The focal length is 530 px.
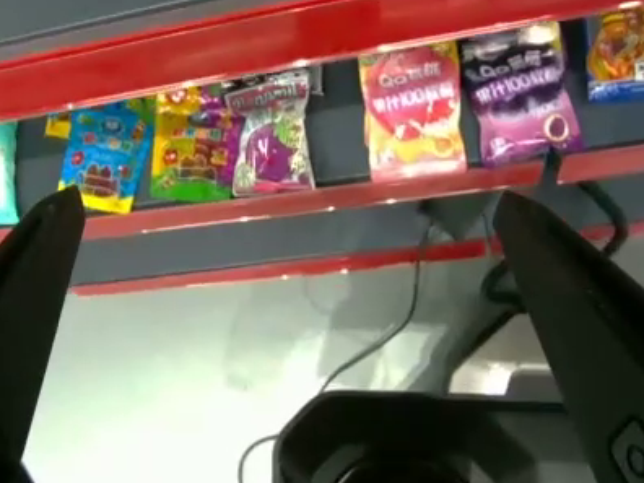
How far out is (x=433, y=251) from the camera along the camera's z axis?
1.067 metres

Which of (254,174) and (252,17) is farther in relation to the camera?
(254,174)

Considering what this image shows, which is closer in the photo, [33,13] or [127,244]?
[33,13]

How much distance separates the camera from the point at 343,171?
2.235 feet

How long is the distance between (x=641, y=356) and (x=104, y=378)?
1.296 metres

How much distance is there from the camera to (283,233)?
1.072 metres

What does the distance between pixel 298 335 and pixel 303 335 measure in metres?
0.011

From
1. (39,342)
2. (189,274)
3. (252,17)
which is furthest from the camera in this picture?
(189,274)

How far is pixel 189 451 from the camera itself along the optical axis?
3.909 feet

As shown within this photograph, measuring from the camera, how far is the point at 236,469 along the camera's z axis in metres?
1.181

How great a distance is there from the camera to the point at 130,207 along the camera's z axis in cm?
69.1

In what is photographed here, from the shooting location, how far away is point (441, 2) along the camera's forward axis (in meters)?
0.273

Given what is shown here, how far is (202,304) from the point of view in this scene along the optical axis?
1.191 metres

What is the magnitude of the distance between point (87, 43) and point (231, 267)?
32.44 inches

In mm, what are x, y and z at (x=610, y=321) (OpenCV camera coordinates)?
(48, 13, 97)

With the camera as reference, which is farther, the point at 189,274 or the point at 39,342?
the point at 189,274

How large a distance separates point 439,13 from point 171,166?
475 millimetres

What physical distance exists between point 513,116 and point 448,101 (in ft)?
0.249

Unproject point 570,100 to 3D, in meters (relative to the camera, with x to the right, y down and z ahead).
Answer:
(0.282, -0.163, 0.651)

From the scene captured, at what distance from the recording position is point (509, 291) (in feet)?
3.698

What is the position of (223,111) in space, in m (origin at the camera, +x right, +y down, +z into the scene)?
(-0.131, -0.172, 0.691)

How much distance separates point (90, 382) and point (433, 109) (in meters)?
1.016

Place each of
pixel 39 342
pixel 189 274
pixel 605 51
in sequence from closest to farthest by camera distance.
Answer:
pixel 39 342
pixel 605 51
pixel 189 274
